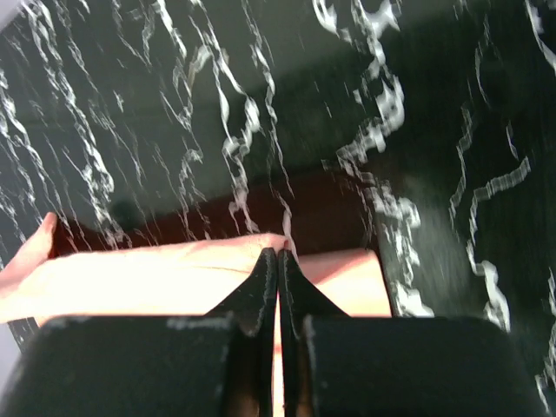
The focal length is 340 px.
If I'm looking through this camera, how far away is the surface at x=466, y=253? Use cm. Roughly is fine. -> It's 22 cm away.
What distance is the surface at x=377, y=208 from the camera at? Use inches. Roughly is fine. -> Roughly 9 in.
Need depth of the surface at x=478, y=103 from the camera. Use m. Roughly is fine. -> About 0.19 m from the camera.
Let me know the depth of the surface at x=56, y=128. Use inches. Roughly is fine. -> I'd say 16 in.
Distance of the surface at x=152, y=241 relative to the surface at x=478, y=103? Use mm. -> Looks like 333 mm.
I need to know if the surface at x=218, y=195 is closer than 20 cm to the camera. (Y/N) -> N
